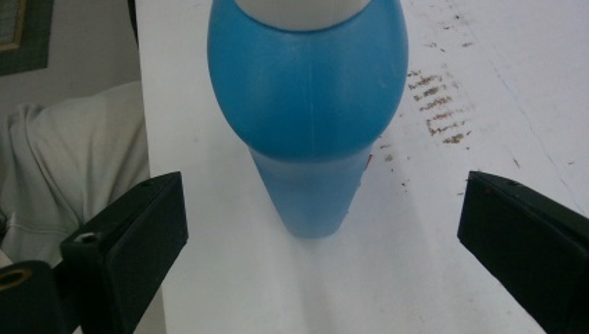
* **camera-to-surface at (93, 174) distance (centimeters):** 40.1
* **camera-to-surface at (385, 209) distance (centimeters):** 22.0
* **camera-to-surface at (31, 185) distance (centimeters):** 36.5
* **camera-to-surface at (227, 148) distance (centimeters):** 24.3
